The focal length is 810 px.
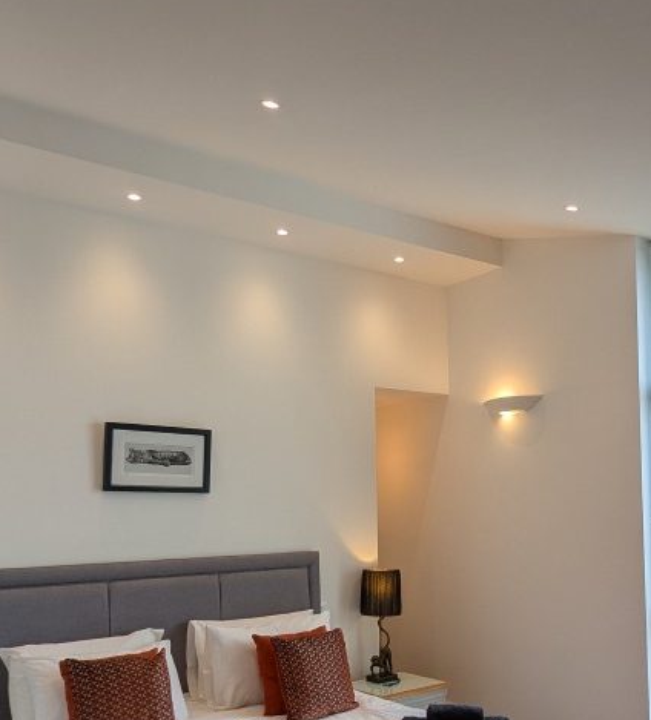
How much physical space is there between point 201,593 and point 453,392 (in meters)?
2.10

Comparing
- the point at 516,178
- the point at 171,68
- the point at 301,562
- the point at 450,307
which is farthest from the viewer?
the point at 450,307

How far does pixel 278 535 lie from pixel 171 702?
53.4 inches

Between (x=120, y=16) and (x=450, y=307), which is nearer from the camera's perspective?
(x=120, y=16)

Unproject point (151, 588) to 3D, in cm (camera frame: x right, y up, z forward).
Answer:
(-85, -112, 390)

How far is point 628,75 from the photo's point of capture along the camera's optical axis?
2.51m

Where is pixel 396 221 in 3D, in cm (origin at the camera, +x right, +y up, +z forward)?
(40, 72, 450)

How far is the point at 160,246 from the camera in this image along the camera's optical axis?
4.35 metres

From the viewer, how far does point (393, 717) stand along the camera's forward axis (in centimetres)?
352

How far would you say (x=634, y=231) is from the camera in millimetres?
4112

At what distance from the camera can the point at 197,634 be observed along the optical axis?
3.91m

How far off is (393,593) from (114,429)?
1.83 metres

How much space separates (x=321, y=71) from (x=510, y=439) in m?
2.60

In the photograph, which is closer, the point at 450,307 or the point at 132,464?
the point at 132,464

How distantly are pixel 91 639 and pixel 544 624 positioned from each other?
2429mm

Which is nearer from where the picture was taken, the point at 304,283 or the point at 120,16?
the point at 120,16

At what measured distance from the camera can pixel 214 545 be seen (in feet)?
14.0

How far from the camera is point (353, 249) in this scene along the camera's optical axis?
4.66 metres

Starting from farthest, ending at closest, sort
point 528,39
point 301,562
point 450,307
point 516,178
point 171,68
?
1. point 450,307
2. point 301,562
3. point 516,178
4. point 171,68
5. point 528,39

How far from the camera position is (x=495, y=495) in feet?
15.7

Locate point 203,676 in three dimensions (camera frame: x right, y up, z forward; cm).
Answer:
(-60, -155, 385)

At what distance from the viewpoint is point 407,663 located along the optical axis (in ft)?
17.5

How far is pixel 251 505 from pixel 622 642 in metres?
2.12
